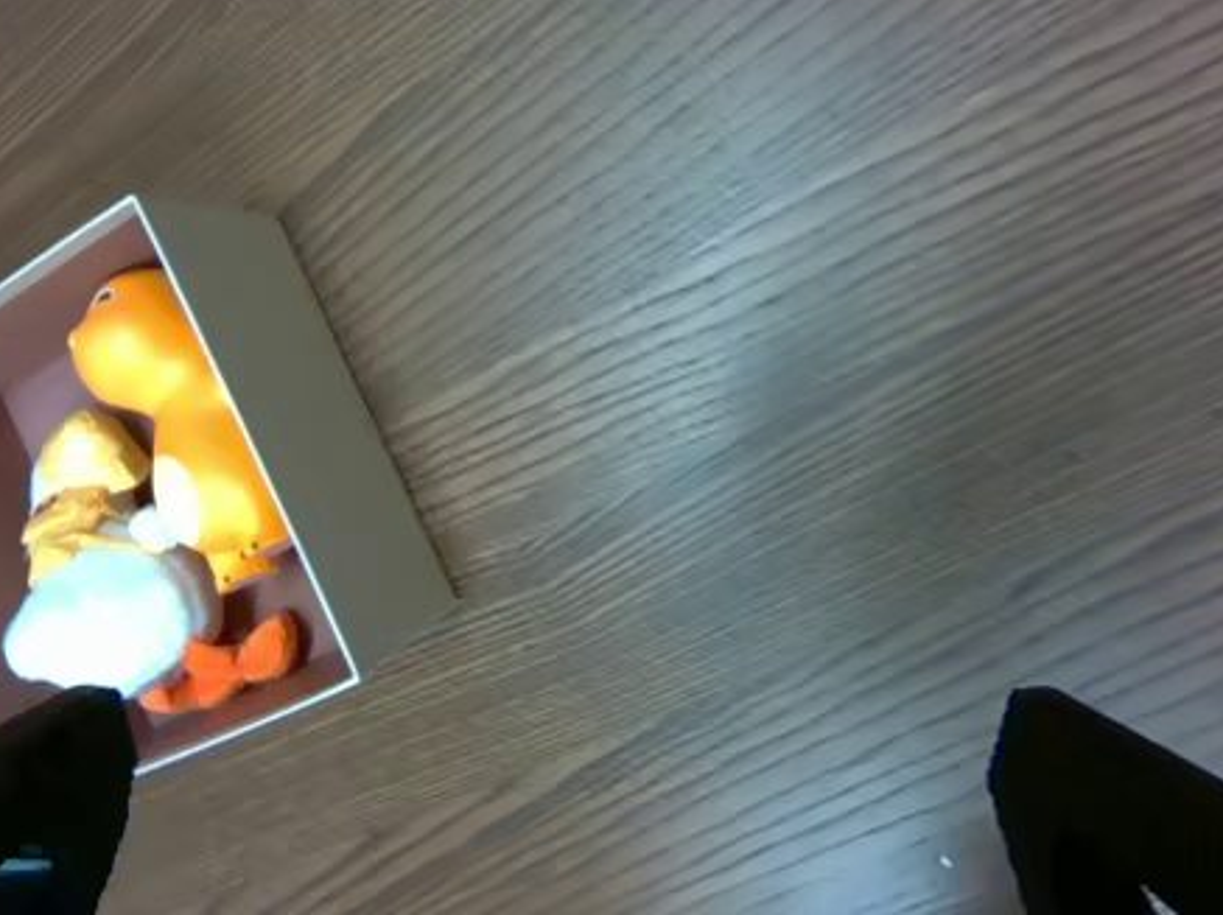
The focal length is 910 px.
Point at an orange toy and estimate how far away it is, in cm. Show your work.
Location: (138, 351)
Edges: (106, 287), (246, 580)
Span in pixels = √((246 − 106)² + (580 − 287)²) = 325 px
Real span ≈ 13.1 cm
Distance from the camera = focal length × real span / span in pixels = 910 × 13.1 / 325 = 36.7 cm
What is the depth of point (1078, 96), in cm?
31.3
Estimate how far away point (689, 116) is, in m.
0.352
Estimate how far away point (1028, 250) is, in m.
0.323
